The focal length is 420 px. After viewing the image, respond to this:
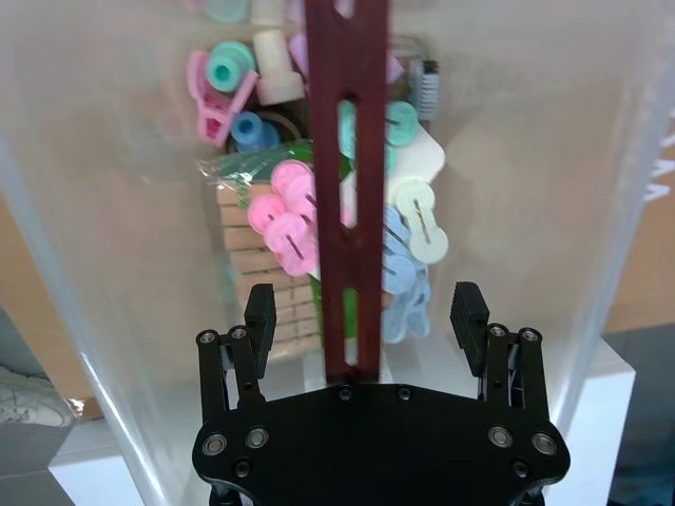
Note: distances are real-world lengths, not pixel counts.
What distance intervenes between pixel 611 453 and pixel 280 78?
43.1cm

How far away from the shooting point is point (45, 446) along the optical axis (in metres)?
1.025

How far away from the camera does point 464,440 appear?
0.109 meters

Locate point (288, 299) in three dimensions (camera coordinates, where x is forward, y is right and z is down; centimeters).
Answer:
(27.6, -3.1, 3.1)

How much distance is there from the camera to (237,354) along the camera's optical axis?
146mm

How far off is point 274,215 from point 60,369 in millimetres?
250

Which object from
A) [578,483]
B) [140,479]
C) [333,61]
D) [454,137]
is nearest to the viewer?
[333,61]

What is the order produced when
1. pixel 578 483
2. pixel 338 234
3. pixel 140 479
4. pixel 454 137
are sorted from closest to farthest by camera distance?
pixel 338 234 → pixel 140 479 → pixel 454 137 → pixel 578 483

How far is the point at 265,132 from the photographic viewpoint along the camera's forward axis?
0.233m

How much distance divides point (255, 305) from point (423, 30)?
0.186 m

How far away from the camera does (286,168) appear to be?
242 mm

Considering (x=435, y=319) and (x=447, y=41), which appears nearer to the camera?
(x=447, y=41)

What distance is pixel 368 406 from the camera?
11.9 cm

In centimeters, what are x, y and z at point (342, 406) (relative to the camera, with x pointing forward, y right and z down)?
(11.9, 0.2, 4.4)

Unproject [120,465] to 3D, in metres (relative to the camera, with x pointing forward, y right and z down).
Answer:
(0.353, -0.185, 0.183)

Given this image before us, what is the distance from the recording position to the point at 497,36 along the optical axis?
0.793ft

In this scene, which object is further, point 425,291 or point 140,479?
point 425,291

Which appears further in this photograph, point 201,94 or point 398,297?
point 398,297

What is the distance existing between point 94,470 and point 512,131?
1.411ft

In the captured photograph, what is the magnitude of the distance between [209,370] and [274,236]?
0.095m

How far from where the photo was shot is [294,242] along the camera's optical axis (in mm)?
236

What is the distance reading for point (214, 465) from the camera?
10.3 centimetres

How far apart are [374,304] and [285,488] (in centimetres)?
5.8
